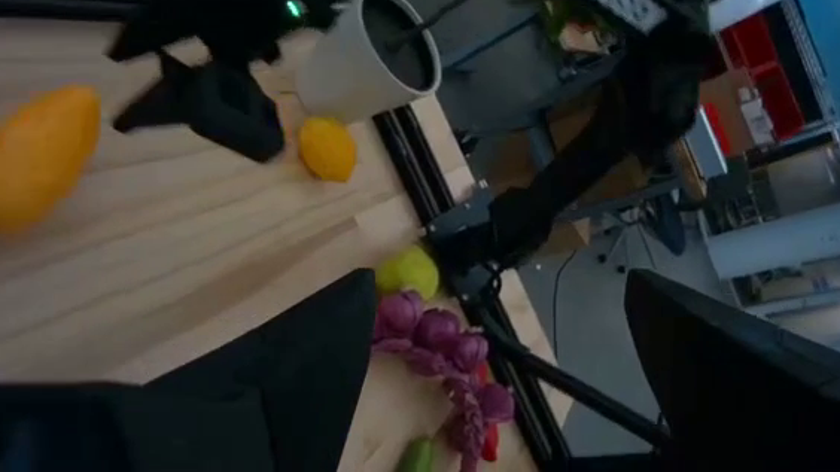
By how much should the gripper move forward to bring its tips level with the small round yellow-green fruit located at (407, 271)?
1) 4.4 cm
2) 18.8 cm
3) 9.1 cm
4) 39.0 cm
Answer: 4)
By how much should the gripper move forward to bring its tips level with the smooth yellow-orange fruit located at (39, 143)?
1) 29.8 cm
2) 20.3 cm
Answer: 2)
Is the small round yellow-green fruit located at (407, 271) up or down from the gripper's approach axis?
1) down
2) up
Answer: 1)
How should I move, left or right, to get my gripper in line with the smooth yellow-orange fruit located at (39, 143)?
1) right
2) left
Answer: 2)
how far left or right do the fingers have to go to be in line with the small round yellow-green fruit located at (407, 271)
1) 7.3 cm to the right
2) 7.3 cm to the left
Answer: 2)
